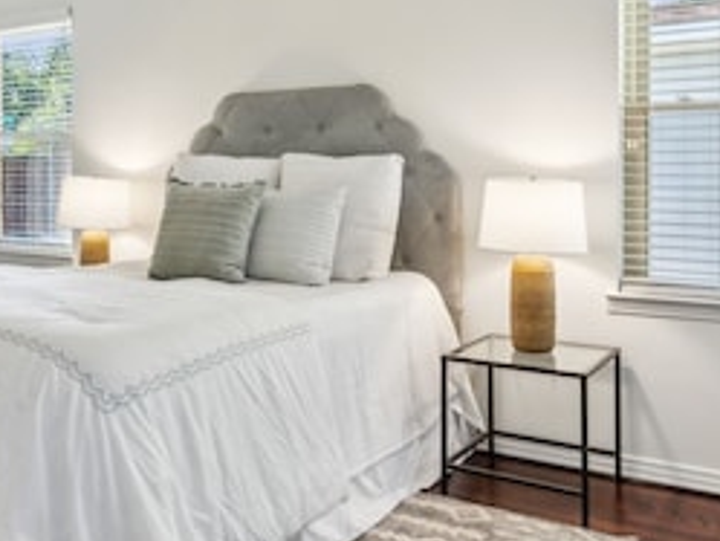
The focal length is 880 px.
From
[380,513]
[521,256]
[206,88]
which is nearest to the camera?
[380,513]

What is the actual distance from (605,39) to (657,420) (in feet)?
4.48

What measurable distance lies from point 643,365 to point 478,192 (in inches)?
33.9

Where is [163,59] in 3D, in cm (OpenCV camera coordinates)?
(-100, -107, 430)

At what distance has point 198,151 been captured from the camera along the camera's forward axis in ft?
13.6

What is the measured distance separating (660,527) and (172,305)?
5.54 ft

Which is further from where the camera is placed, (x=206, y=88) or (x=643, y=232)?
(x=206, y=88)

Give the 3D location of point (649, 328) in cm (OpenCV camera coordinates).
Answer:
(99, 19, 332)

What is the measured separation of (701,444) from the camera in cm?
328

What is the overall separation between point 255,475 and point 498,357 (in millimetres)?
1192

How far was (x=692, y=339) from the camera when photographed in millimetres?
3257

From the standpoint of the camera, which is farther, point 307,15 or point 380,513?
point 307,15

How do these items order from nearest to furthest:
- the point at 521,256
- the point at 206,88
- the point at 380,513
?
the point at 380,513 < the point at 521,256 < the point at 206,88

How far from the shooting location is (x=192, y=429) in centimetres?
204

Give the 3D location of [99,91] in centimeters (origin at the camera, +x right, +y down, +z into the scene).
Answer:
(-140, -96, 452)

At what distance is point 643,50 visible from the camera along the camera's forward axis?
10.7 ft

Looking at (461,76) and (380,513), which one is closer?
(380,513)

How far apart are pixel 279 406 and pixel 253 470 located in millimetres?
204

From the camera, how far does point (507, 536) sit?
2837 mm

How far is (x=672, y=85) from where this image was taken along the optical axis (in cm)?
322

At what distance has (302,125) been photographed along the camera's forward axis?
12.5 feet

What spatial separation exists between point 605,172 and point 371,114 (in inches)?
37.5

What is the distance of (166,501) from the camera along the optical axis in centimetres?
190
